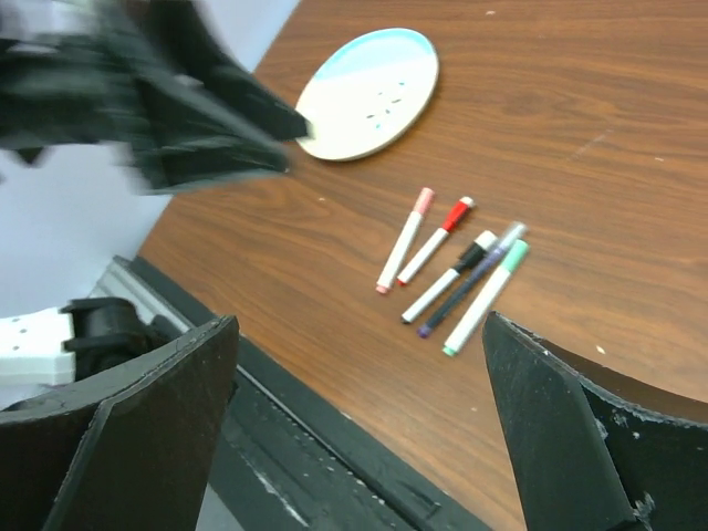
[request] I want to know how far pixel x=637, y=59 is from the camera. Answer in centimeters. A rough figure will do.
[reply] approximately 41 cm
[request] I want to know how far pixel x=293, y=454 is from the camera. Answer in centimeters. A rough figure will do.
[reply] approximately 43 cm
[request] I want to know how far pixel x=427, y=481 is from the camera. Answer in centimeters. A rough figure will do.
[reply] approximately 36 cm
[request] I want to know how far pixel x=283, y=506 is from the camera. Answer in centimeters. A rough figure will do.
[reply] approximately 41 cm
